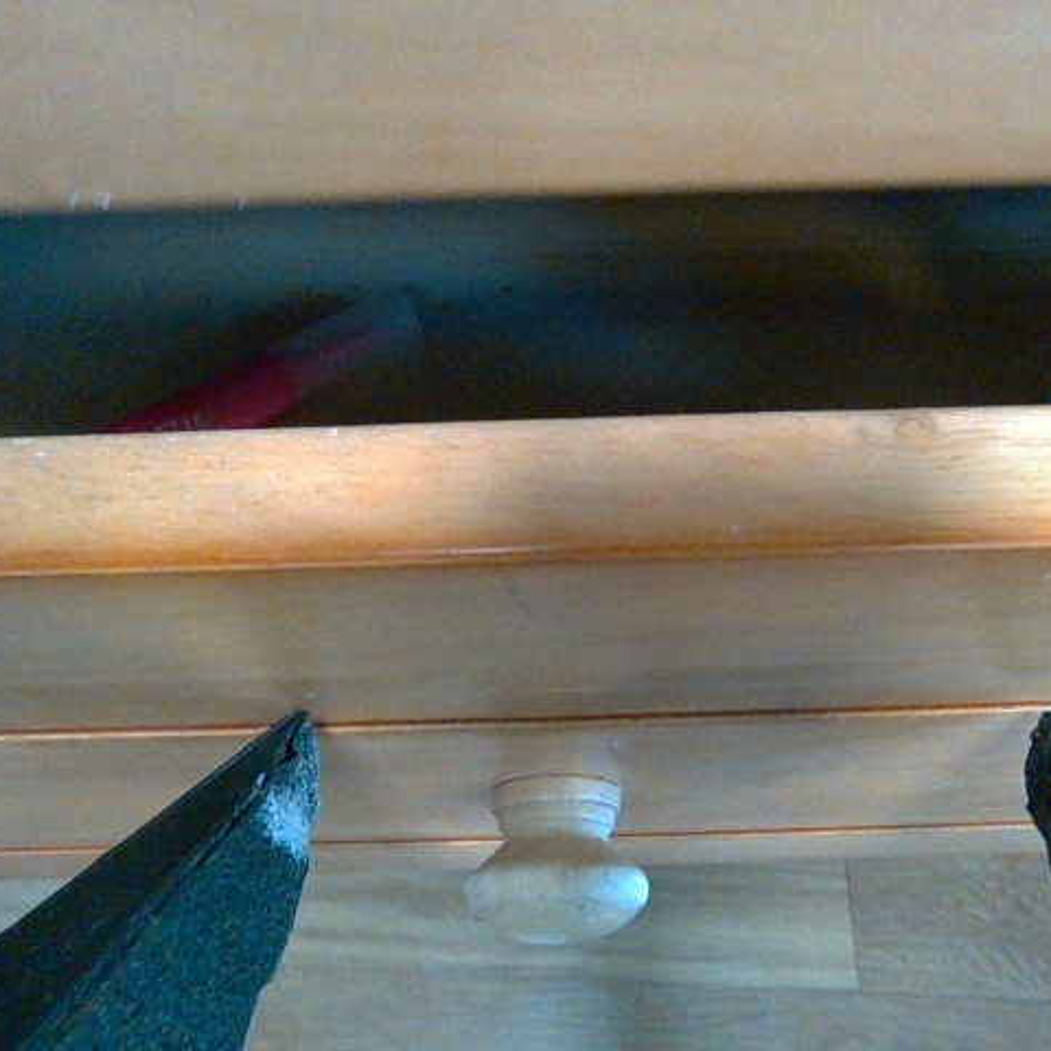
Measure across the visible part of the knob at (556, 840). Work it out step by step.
Actual size ~ 1.9 cm
Endpoints: (556, 776), (556, 942)
Apparent size = 942 - 776 = 166 px
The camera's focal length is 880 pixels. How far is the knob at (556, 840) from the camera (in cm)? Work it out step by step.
Depth = focal length * actual size / apparent size = 880 * 1.9 / 166 = 10.1 cm
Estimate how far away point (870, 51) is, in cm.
6.8
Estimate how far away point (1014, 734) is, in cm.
10.4
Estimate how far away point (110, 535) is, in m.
0.071
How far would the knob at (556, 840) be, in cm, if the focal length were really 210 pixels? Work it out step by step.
Depth = focal length * actual size / apparent size = 210 * 1.9 / 166 = 2.4 cm
